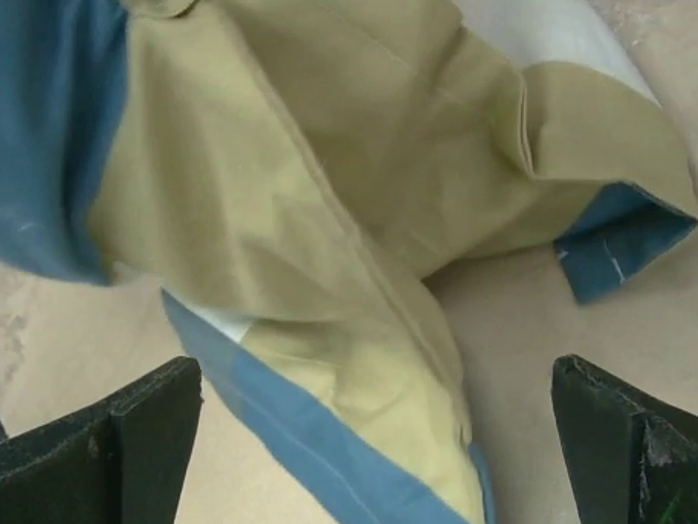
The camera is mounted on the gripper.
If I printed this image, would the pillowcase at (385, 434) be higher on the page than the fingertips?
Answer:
no
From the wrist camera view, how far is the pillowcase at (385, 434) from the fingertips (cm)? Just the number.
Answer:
10.2
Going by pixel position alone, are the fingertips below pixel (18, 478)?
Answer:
no
